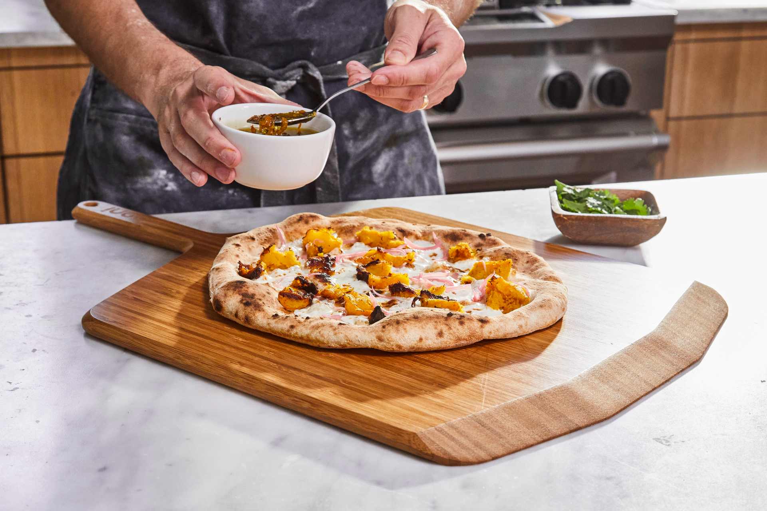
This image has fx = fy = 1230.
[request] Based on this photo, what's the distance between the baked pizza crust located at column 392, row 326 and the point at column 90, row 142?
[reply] approximately 0.502 meters
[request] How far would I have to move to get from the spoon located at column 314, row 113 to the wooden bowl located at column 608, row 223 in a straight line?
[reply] approximately 0.309 meters
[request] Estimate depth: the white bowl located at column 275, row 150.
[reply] approximately 0.997 meters
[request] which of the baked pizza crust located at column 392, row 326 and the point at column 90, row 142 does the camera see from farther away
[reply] the point at column 90, row 142
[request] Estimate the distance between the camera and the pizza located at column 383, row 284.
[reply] approximately 1.065 meters
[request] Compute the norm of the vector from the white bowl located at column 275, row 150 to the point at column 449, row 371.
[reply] approximately 0.229 meters
